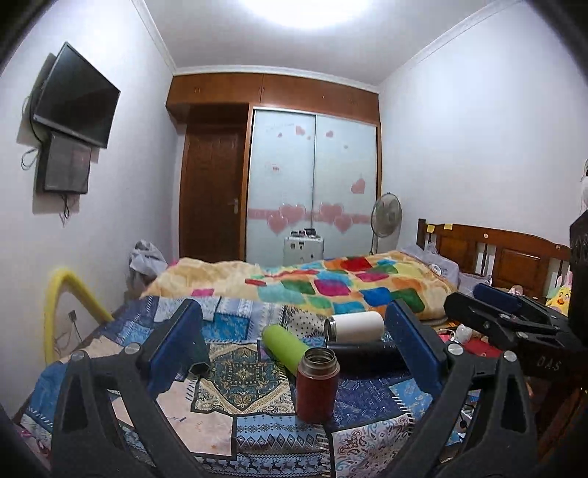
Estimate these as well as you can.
* **fan pixel:** [385, 217]
* **estimated depth of the point at [416, 108] (inches):** 66.4
* **colourful quilt in view:** Yep.
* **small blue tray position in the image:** No small blue tray in view.
* **camera depth of the patchwork blue cloth seen at [227, 389] (inches):** 13.1
* **nearest to cam (the point at [252, 242]|the point at [398, 398]):** point at [398, 398]
